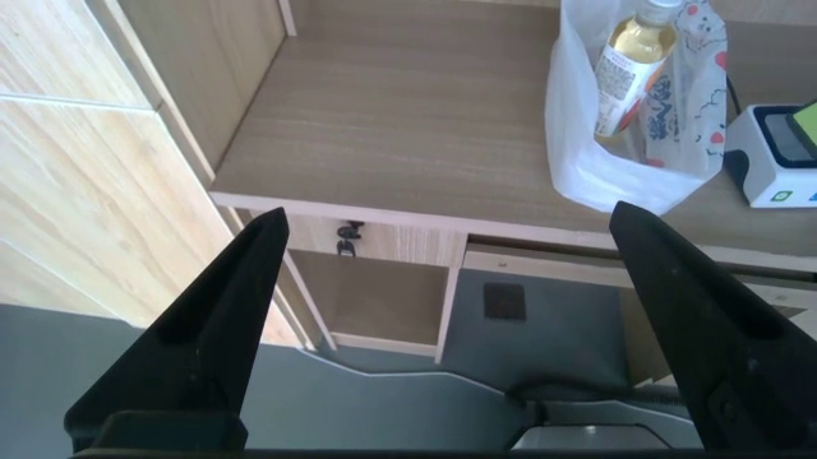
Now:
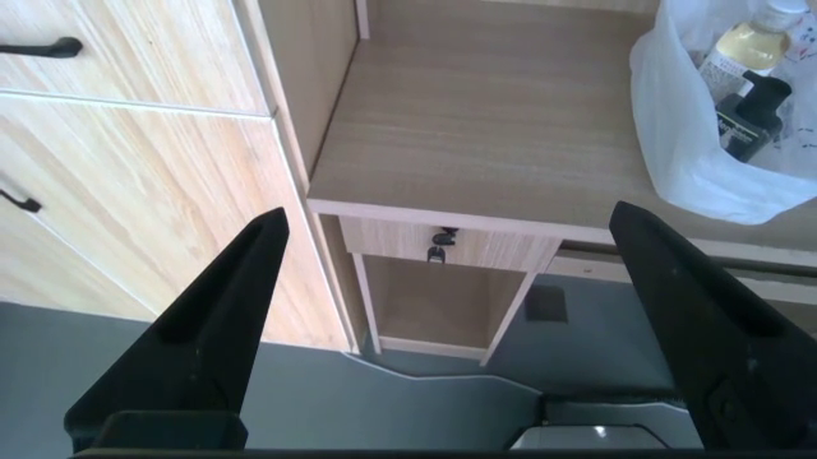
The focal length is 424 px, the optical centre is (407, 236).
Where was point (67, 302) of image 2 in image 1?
[23, 298]
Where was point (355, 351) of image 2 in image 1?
[309, 347]
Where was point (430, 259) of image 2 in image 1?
[341, 253]
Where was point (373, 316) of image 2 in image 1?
[318, 312]
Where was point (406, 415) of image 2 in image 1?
[358, 411]
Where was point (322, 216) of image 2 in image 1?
[237, 209]
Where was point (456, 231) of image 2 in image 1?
[361, 225]
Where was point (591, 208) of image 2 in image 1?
[492, 202]
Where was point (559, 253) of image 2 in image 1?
[470, 247]
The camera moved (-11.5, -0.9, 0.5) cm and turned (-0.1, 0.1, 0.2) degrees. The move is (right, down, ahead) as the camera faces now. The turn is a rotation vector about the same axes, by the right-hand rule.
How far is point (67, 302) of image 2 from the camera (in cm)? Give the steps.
Same point in image 1: (23, 298)
Lens distortion: small
Without the rotation = (23, 298) rotated by (0.1, -0.1, -0.2) degrees = (22, 299)
Shift in x = 22 - 67 = -45 px
Pixels from centre = 22 - 407 = -385 px
Depth = (focal length × move right - pixels from centre × move ahead) / shift = (424 × (-11.5) - (-385) × 0.5) / (-45) = (-4876 - (-192.5)) / (-45) = -4683.5 / (-45) = 104.1 cm
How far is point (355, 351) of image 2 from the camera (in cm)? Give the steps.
Same point in image 1: (309, 347)
Lens distortion: small
Without the rotation = (309, 347) rotated by (0.1, -0.1, -0.2) degrees = (309, 347)
Shift in x = 309 - 355 = -46 px
Pixels from centre = 309 - 407 = -98 px
Depth = (focal length × move right - pixels from centre × move ahead) / shift = (424 × (-11.5) - (-98) × 0.5) / (-46) = (-4876 - (-49)) / (-46) = -4827 / (-46) = 104.9 cm
